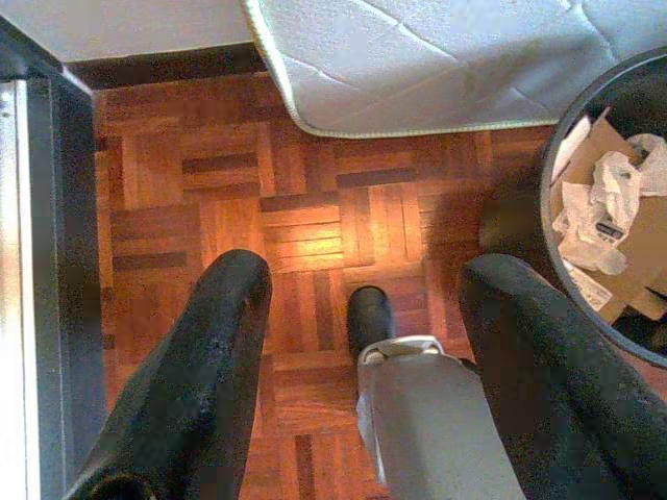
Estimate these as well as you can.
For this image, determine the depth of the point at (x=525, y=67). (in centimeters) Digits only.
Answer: 46
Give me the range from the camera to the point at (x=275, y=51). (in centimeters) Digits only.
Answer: 40
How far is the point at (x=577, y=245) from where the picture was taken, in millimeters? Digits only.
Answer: 499
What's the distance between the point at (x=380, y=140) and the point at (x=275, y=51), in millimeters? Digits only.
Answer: 291
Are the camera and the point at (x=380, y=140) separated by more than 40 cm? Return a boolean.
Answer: True
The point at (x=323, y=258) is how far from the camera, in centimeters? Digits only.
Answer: 65
